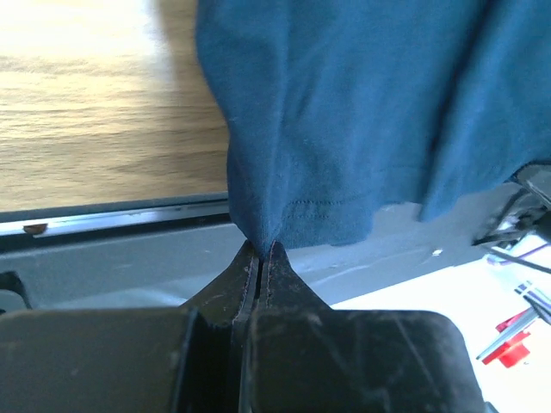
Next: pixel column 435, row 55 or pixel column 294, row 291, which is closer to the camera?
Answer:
pixel column 294, row 291
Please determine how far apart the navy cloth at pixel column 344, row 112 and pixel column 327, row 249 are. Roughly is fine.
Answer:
114 mm
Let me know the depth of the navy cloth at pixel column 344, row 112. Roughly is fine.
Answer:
161 mm
